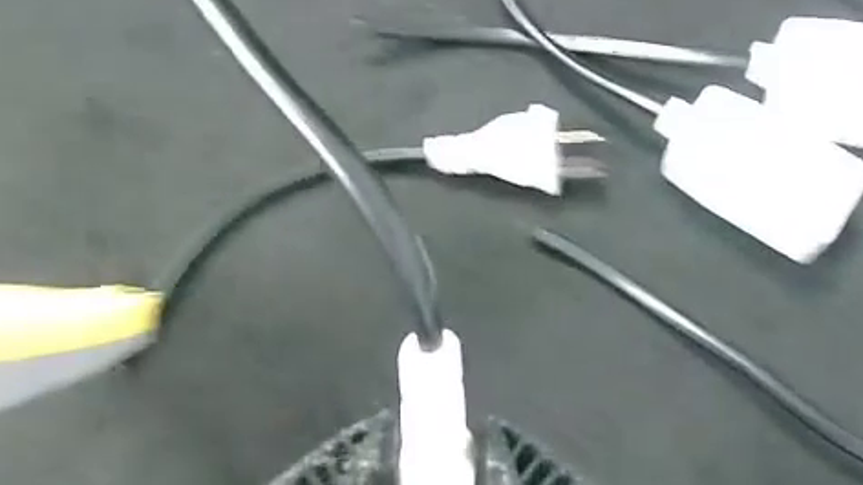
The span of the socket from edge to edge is 3 centimeters.
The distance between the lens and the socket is 24 centimeters.
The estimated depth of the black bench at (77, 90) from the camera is 29 centimeters.
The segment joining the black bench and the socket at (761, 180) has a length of 23 centimeters.
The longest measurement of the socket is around 6 centimeters.
